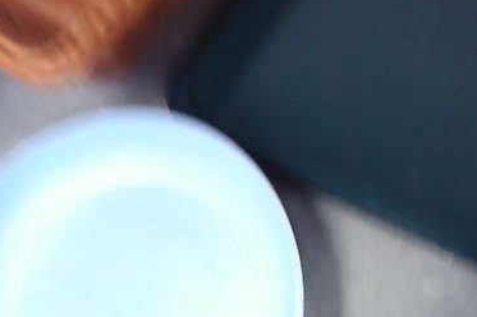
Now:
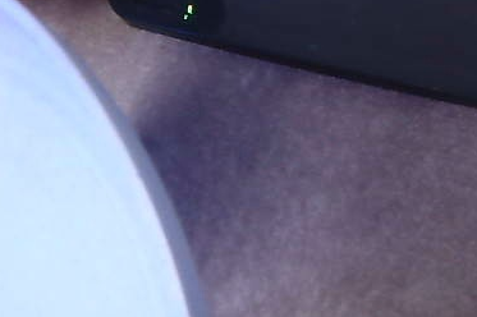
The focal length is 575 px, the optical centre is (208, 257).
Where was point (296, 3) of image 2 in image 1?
[360, 142]
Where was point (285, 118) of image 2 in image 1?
[331, 256]
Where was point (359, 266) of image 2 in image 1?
out of view
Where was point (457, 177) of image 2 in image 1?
out of view
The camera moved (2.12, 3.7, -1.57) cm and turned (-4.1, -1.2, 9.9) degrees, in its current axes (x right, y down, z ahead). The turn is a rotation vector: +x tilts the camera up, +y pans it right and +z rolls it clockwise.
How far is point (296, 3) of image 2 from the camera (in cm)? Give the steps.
Same point in image 1: (360, 142)
Lens distortion: small
Without the rotation = (360, 142) rotated by (4.1, 1.2, -9.9) degrees = (350, 72)
Shift in y = 72 - 3 = 69 px
Pixels from centre = 72 - 257 = -185 px
Depth = (focal length * move down - pixels from centre * move ahead) / shift = (575 * 3.7 - (-185) * (-1.57)) / 69 = (2127.5 - 290.45) / 69 = 1837.05 / 69 = 26.6 cm
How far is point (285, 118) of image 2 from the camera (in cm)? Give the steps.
Same point in image 1: (331, 256)
Lens distortion: small
Without the rotation = (331, 256) rotated by (4.1, 1.2, -9.9) degrees = (339, 192)
Shift in y = 192 - 118 = 74 px
Pixels from centre = 192 - 257 = -65 px
Depth = (focal length * move down - pixels from centre * move ahead) / shift = (575 * 3.7 - (-65) * (-1.57)) / 74 = (2127.5 - 102.05) / 74 = 2025.45 / 74 = 27.4 cm
